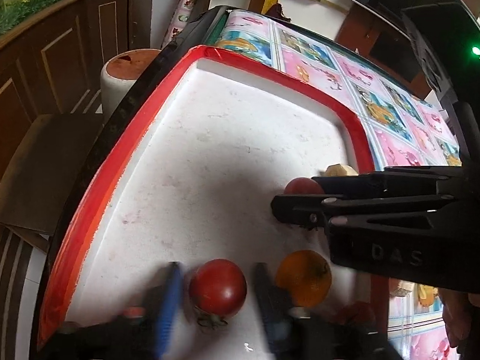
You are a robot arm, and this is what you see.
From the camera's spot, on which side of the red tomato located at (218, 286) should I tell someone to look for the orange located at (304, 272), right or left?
right
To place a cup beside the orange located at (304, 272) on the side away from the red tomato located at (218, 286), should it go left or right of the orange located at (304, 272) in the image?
right
